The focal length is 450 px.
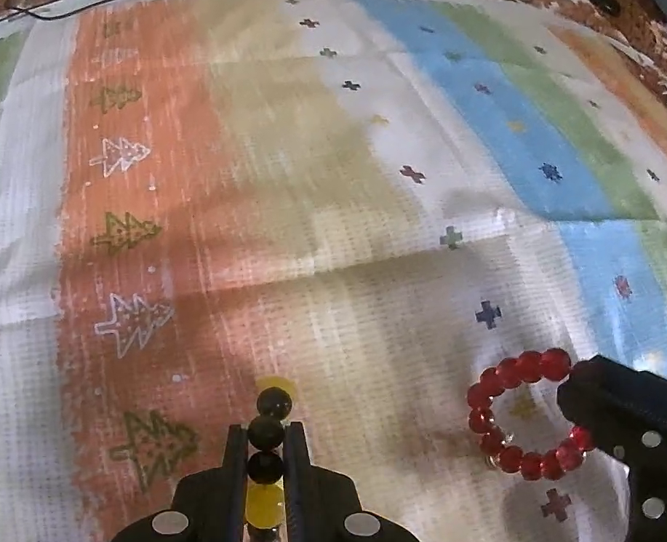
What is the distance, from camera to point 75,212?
24.5 centimetres

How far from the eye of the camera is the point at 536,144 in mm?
367

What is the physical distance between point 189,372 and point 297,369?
0.174 feet

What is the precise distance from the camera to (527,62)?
47.7 cm

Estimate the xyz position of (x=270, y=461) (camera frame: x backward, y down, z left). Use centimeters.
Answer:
(-10.9, 5.0, 1.6)

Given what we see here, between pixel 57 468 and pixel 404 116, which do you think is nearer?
pixel 57 468

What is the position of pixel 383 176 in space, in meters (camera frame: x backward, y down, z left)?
(-0.298, -0.064, -0.035)

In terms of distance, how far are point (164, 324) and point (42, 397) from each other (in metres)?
0.074

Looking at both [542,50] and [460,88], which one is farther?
[542,50]

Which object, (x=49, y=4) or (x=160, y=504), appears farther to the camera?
(x=49, y=4)

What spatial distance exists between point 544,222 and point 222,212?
0.219 metres

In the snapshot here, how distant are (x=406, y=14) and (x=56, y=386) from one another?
0.529 meters

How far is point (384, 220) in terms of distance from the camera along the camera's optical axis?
27.5 centimetres

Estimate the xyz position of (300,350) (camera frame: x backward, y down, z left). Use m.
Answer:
(-0.222, 0.040, 0.016)

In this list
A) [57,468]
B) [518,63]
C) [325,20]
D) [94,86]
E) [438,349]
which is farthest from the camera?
[518,63]

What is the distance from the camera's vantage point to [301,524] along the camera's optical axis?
0.074 m

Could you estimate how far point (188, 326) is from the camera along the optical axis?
21.6 cm

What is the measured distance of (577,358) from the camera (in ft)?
0.810

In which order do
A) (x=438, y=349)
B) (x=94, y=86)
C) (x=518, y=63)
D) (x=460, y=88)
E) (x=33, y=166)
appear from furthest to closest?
(x=518, y=63), (x=460, y=88), (x=94, y=86), (x=33, y=166), (x=438, y=349)

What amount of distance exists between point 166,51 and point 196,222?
21.1 centimetres

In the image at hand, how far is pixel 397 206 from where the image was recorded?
28.4cm

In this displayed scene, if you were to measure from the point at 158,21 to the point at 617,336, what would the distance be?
491 millimetres

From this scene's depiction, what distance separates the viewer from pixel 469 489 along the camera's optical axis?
0.197 m
